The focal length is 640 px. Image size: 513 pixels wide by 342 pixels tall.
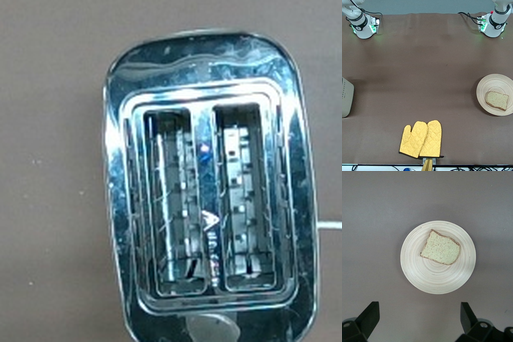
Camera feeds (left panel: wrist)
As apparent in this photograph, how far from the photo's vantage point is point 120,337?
67.4 cm

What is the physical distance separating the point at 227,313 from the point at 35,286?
0.278m

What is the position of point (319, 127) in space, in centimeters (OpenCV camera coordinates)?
(15.3, -4.5, 64.5)

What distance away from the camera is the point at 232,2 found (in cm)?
65.0

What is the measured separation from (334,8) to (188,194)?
288 millimetres

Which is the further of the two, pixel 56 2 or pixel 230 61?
pixel 56 2

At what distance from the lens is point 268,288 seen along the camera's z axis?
0.479 m

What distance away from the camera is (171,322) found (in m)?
0.478

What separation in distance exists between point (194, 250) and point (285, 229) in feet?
0.230

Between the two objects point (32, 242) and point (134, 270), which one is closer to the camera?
point (134, 270)

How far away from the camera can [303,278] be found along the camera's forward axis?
0.475 meters

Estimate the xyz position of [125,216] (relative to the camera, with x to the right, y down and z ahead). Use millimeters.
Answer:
(-34, 34, 485)

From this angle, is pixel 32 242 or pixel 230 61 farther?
pixel 32 242

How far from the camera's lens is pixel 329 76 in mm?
642

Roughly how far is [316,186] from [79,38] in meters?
0.290

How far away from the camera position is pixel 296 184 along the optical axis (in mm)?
474

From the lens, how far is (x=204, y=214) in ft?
1.554

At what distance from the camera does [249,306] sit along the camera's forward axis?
0.474 m

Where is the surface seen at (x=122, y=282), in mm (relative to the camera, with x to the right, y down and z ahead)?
(-36, 84, 486)

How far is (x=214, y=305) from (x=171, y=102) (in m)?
0.154

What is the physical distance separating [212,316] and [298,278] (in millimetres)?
70
